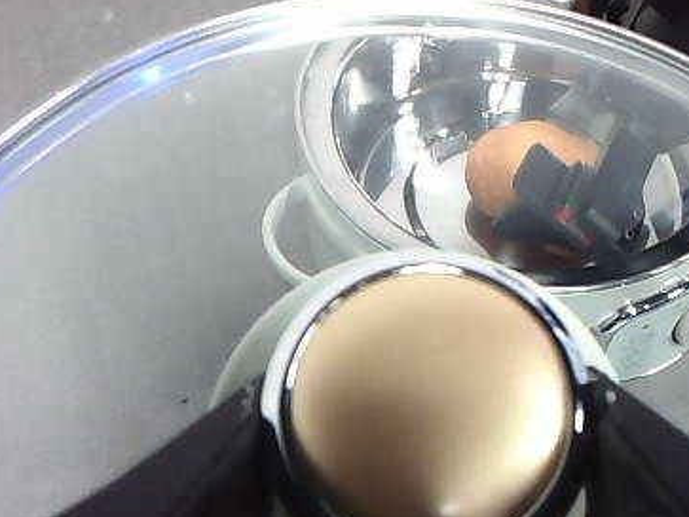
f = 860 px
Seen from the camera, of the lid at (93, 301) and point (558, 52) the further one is the lid at (93, 301).
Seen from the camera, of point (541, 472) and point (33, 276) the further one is point (33, 276).
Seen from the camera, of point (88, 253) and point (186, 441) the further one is point (88, 253).
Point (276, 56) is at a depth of 0.188 m.
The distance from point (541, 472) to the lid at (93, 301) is 0.469 m.
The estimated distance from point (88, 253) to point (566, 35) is 0.430 m.
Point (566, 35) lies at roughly 0.185 m from the camera.
